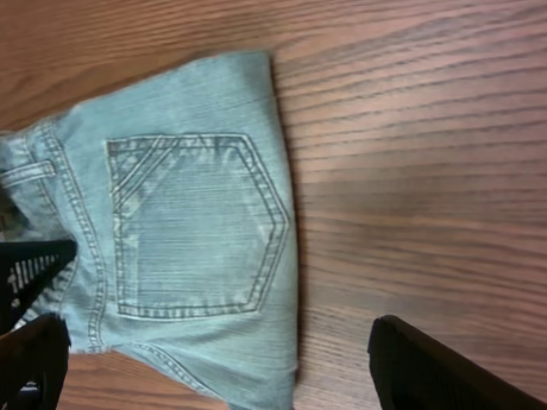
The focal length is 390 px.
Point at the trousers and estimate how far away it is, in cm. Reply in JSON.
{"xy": [145, 176], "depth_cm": 28.2}
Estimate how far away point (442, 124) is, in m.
0.231
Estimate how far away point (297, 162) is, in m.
0.270
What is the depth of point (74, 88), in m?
0.345
